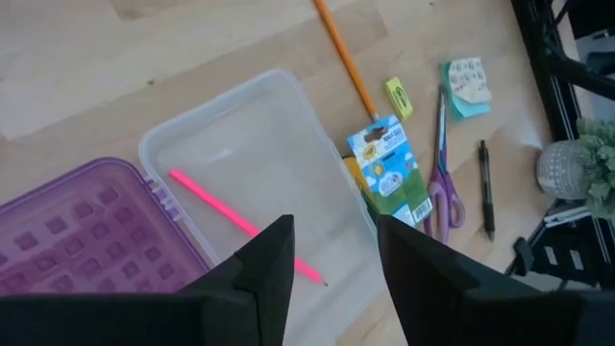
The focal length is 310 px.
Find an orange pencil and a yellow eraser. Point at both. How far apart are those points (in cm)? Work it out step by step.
Orange pencil: pixel (330, 25), depth ≈ 30.9 cm
Yellow eraser: pixel (394, 87), depth ≈ 34.4 cm
Offset in the image plane ≈ 9.0 cm
Depth offset = 34.4 - 30.9 = 3.5 cm
Distance = √(offset in the image plane² + depth offset²) = √(9.0² + 3.5²) = 9.7 cm
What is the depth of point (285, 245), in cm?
8.4
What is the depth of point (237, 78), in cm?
26.4
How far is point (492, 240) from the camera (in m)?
0.436
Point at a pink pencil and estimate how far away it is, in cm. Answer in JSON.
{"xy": [184, 181], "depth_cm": 23.3}
